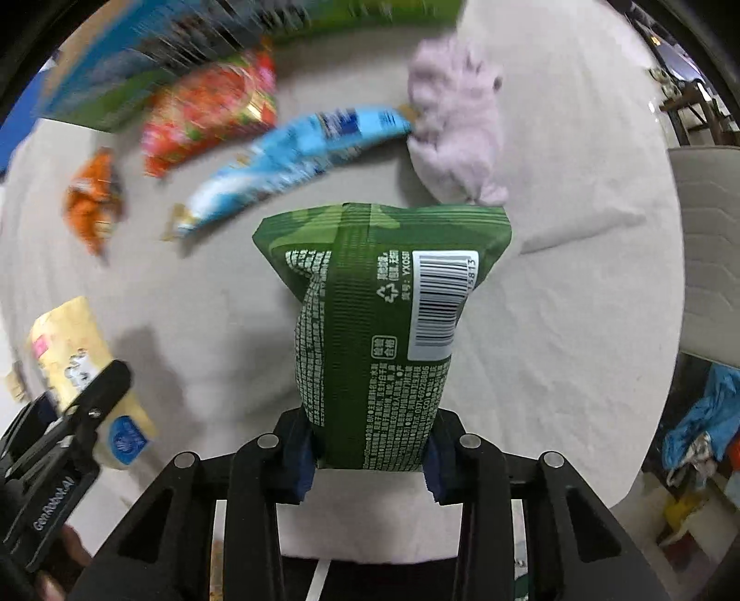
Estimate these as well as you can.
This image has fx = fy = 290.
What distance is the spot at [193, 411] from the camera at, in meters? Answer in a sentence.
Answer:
The z-distance from the camera to the spot at [193, 411] is 0.183 meters.
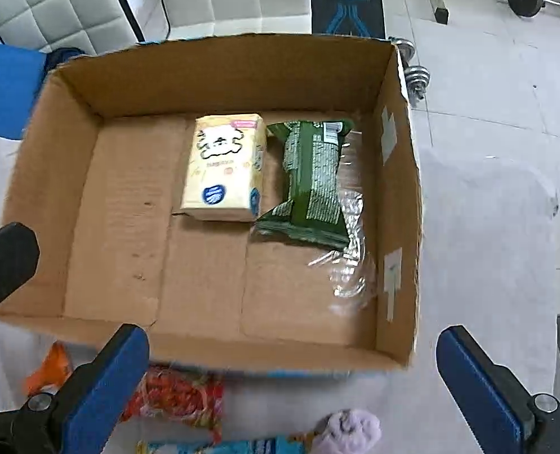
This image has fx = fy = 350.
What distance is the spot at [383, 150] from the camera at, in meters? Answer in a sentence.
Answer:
The z-distance from the camera to the spot at [383, 150] is 0.285 meters.
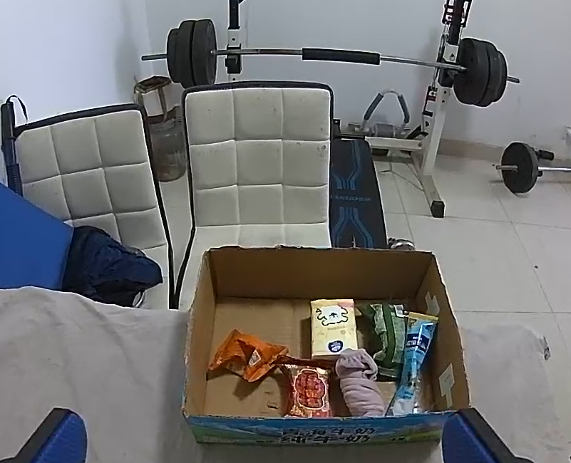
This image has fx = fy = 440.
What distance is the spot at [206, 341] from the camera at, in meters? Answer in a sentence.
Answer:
The z-distance from the camera to the spot at [206, 341] is 0.565 meters.
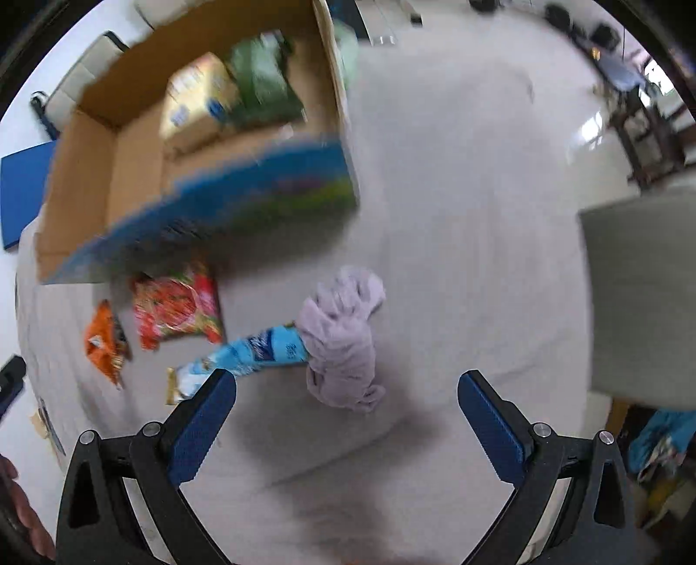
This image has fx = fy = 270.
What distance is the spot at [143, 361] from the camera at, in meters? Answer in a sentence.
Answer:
The z-distance from the camera to the spot at [143, 361] is 0.213 meters.
